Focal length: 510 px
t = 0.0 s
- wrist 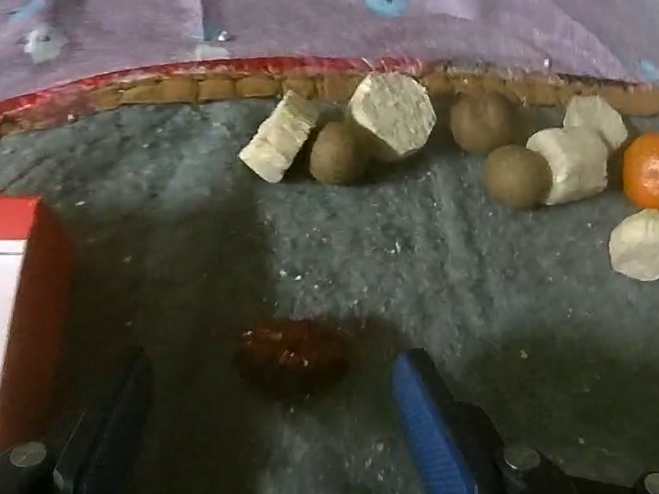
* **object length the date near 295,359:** 0.032 m
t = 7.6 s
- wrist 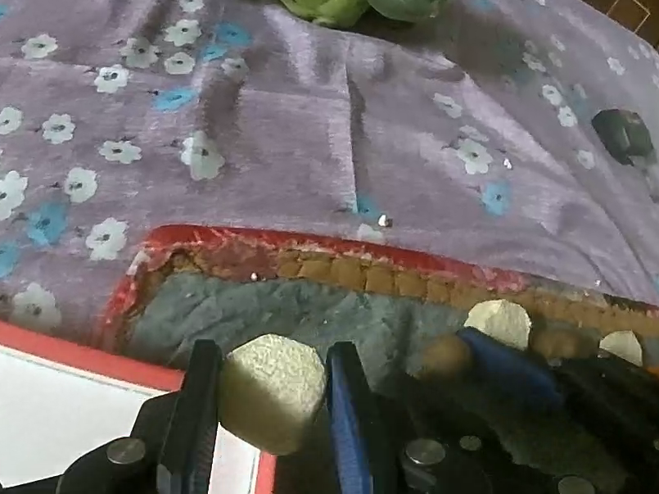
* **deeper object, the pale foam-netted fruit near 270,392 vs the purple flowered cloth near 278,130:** the purple flowered cloth
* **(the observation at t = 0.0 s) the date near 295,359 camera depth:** 0.130 m
